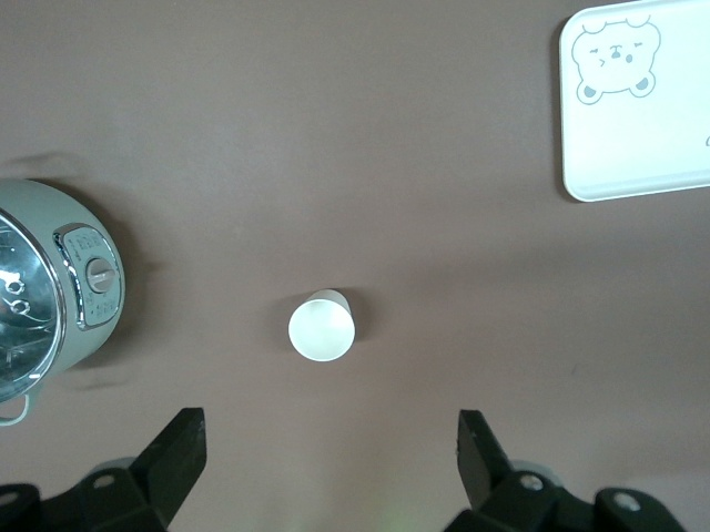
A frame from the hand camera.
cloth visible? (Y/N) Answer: N
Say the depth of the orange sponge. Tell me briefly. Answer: No orange sponge in view, so I can't say.
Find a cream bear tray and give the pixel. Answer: column 643, row 101
